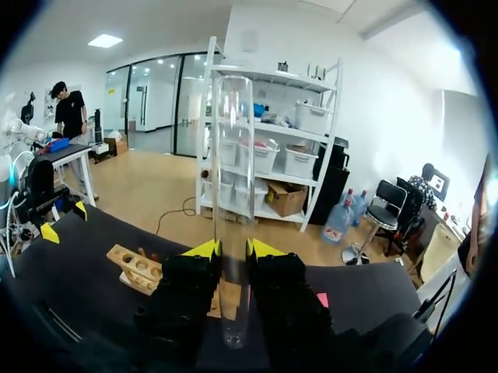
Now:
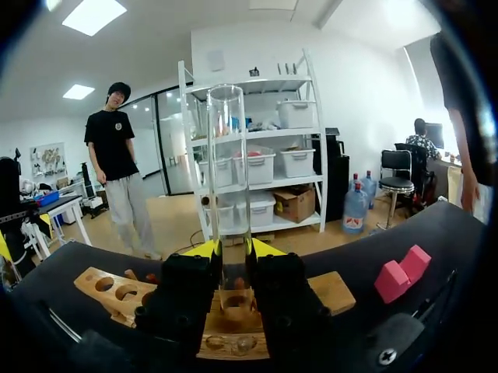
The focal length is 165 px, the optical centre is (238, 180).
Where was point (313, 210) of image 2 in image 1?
[300, 210]
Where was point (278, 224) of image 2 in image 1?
[265, 212]
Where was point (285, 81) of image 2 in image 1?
[310, 84]
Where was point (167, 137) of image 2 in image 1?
[185, 99]
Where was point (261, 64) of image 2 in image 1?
[291, 59]
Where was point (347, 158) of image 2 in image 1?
[347, 172]
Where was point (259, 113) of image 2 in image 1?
[278, 103]
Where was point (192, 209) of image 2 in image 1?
[191, 175]
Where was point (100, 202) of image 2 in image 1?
[107, 149]
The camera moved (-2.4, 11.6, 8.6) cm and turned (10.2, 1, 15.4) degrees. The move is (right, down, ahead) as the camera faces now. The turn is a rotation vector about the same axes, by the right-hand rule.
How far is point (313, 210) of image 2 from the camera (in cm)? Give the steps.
Match in image 1: (300, 210)
Lens distortion: too large to triangulate
Estimated depth ≈ 150.4 cm
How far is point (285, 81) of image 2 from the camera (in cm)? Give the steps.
Match in image 1: (310, 84)
Lens distortion: too large to triangulate
Estimated depth ≈ 122.2 cm
